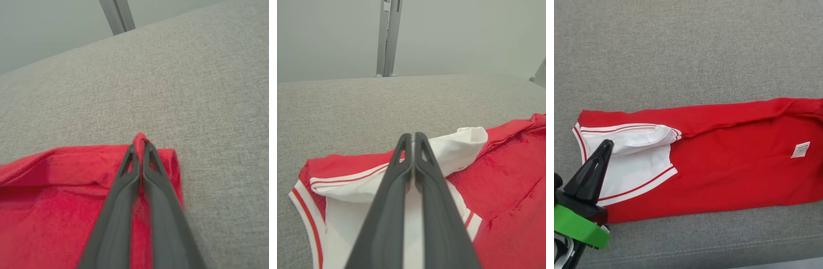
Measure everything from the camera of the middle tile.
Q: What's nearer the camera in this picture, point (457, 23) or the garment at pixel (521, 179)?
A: garment at pixel (521, 179)
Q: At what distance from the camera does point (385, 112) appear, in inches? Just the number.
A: 11.8
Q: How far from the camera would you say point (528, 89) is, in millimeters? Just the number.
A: 539
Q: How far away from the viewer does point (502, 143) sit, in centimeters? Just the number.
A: 28.8
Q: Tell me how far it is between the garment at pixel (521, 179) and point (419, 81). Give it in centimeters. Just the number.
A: 30.0
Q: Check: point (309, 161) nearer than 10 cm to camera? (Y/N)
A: N.
